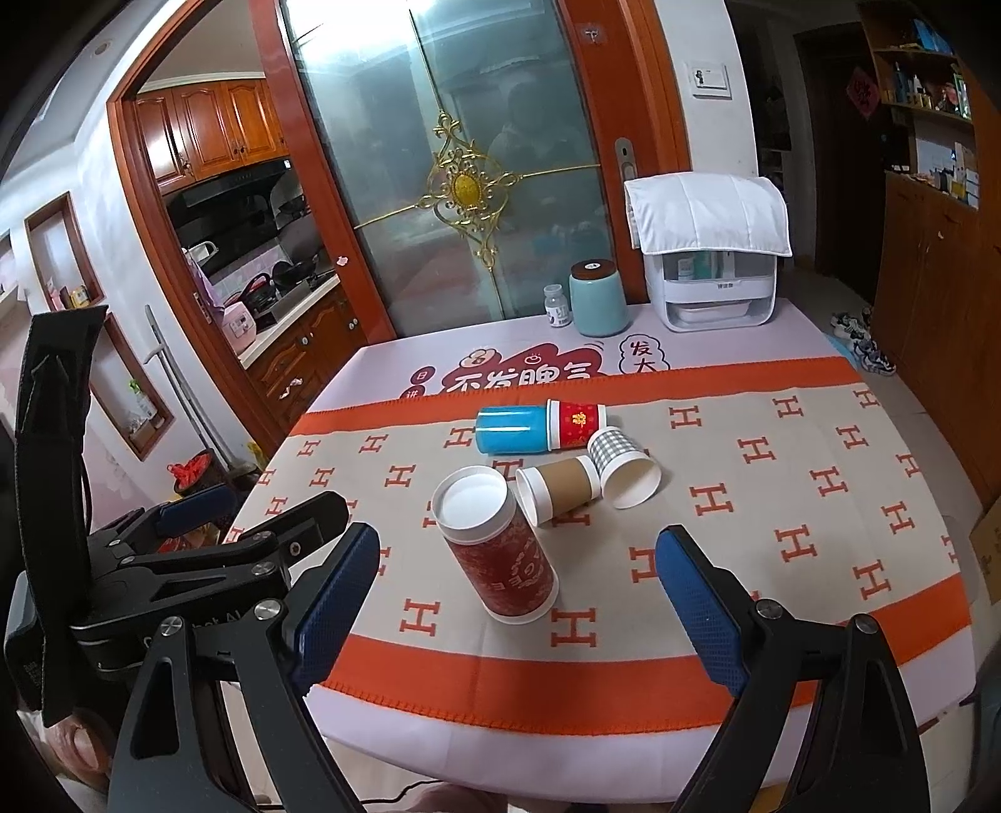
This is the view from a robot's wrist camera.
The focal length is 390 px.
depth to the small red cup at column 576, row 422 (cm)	49.8
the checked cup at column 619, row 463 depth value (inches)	16.2
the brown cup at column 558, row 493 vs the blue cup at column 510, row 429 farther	blue cup
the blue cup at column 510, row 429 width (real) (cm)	6.6
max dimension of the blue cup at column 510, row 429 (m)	0.100
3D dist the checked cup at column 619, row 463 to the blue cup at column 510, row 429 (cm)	16.8
